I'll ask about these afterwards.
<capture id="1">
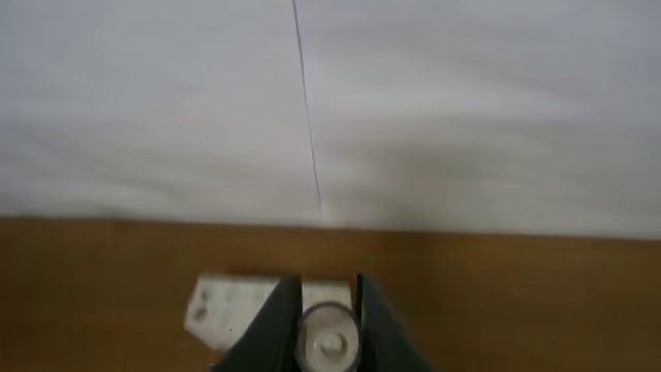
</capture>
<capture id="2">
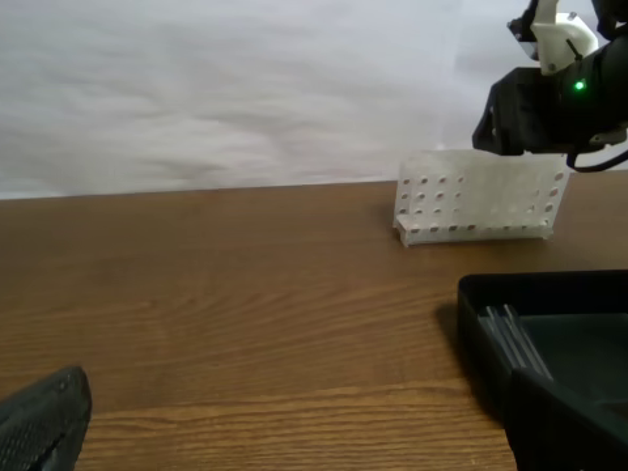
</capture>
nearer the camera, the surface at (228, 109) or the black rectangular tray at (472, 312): the black rectangular tray at (472, 312)
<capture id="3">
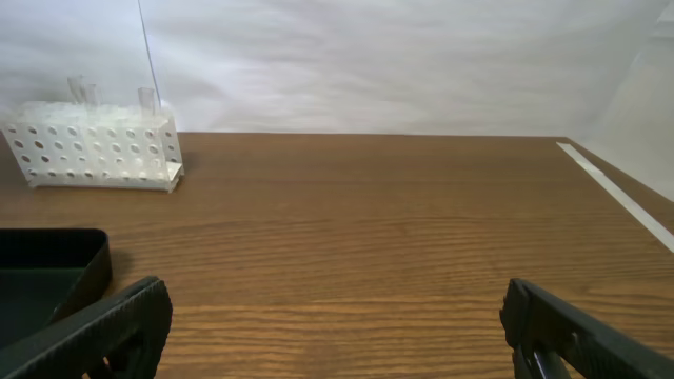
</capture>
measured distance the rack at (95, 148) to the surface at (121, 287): 19.6 cm
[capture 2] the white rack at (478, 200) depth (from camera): 48.0 cm
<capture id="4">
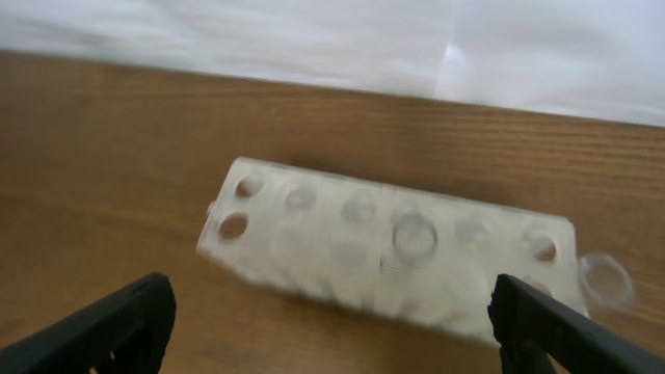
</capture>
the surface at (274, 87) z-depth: 34.5 cm
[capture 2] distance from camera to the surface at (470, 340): 33.9 cm
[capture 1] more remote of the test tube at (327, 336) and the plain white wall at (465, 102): the plain white wall
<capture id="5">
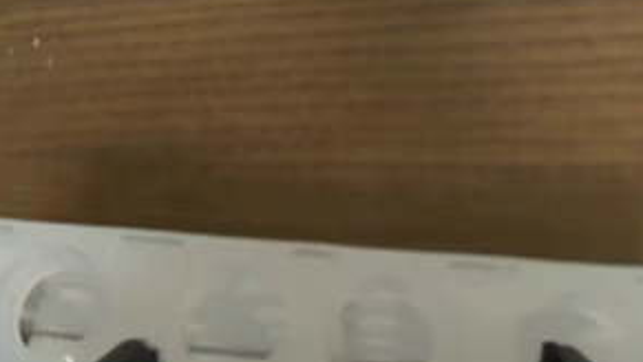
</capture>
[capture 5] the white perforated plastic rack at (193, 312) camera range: 13.1 cm
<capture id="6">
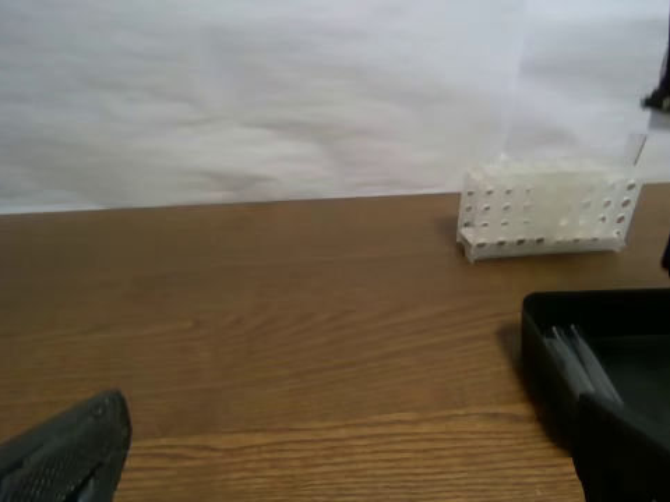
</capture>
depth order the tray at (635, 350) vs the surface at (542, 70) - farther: the surface at (542, 70)
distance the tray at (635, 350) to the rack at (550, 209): 16.5 cm
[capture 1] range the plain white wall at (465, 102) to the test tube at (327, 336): 32.8 cm
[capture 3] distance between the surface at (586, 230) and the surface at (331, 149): 37.7 cm
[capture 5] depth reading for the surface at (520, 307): 12.7 cm
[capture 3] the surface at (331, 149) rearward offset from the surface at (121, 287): 27.2 cm
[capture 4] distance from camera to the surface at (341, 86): 33.4 cm
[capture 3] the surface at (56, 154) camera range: 41.1 cm
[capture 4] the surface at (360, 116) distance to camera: 31.8 cm
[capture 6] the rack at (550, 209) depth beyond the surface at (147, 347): 8.6 cm
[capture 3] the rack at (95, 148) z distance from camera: 41.2 cm
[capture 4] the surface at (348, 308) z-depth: 24.2 cm
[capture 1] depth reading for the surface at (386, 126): 38.1 cm
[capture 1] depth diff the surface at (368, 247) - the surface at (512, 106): 15.9 cm
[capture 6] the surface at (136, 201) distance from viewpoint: 62.7 cm
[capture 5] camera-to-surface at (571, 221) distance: 23.0 cm
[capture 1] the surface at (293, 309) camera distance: 8.4 cm
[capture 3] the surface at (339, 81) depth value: 59.2 cm
